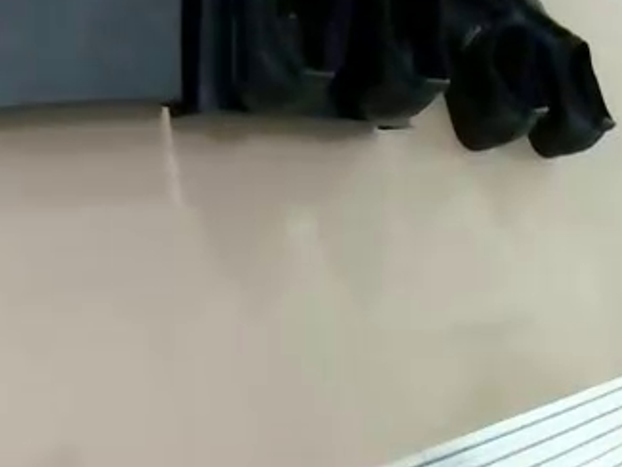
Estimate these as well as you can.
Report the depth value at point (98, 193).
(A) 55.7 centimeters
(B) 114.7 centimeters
A

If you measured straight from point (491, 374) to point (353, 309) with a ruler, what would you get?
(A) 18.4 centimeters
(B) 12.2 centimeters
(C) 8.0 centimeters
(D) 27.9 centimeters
A

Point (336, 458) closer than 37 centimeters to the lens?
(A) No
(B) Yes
A

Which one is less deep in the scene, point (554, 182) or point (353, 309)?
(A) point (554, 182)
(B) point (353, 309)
B

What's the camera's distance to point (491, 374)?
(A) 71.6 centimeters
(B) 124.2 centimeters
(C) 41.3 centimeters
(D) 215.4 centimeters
A

